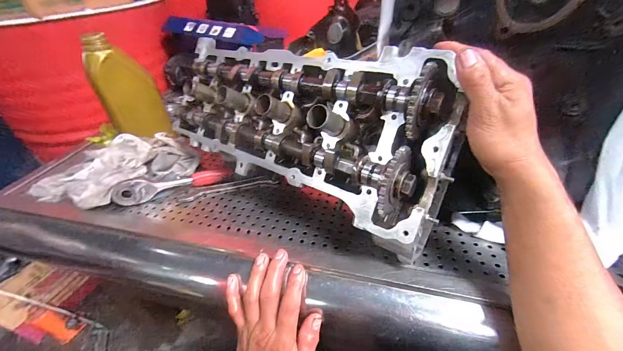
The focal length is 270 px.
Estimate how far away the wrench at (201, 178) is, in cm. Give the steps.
Opposite edges: (110, 197), (231, 172)
True size parallel to the image plane ≈ 21.5 cm
Size in the image = √((231 − 110)² + (197 − 172)²) = 124 px
Depth = focal length × true size / size in the image = 270 × 21.5 / 124 = 46.8 cm
